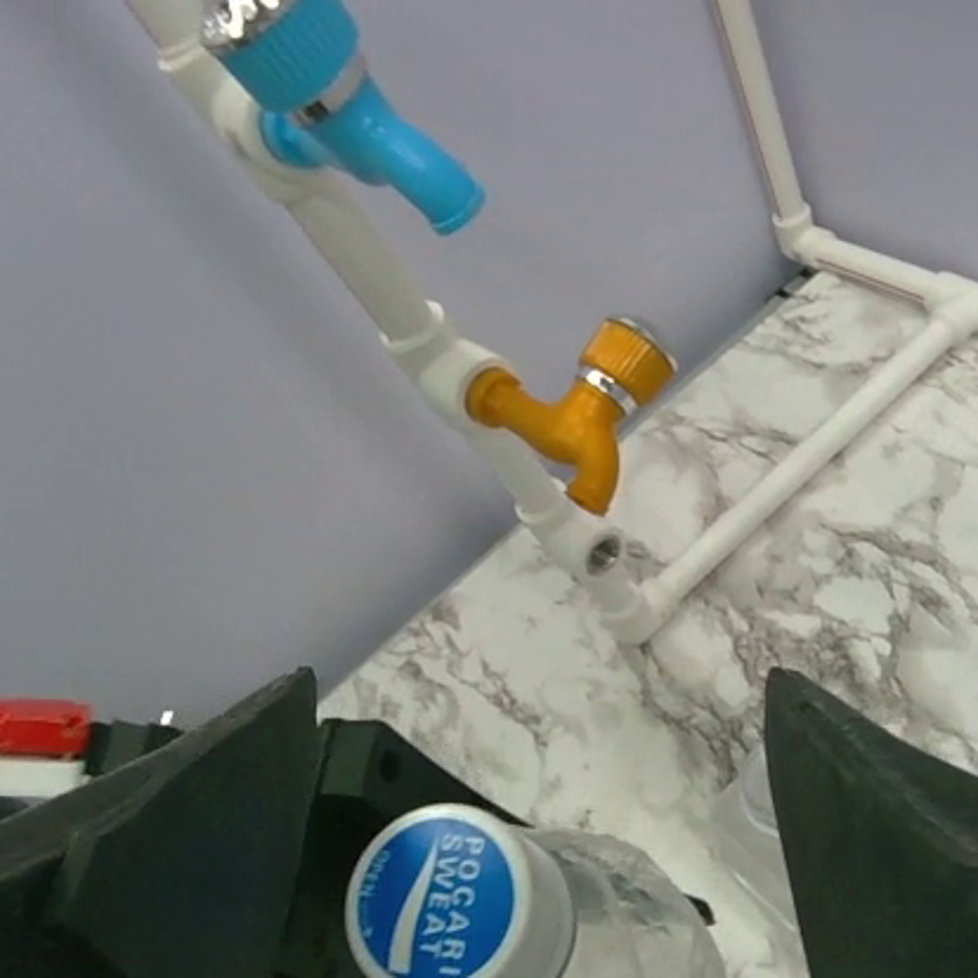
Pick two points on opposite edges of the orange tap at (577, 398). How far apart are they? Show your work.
Actual span ≈ 6.8 cm
Opposite edges: (536, 449), (637, 327)
Span in the image = √((637 − 536)² + (449 − 327)²) = 158 px
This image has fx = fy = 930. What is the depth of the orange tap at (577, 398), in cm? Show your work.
Distance = focal length × actual span / span in the image = 930 × 6.8 / 158 = 40.0 cm
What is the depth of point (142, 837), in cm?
9.0
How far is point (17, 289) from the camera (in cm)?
52.8
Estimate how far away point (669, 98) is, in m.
0.701
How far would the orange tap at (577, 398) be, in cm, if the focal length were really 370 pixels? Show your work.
Distance = focal length × actual span / span in the image = 370 × 6.8 / 158 = 15.9 cm
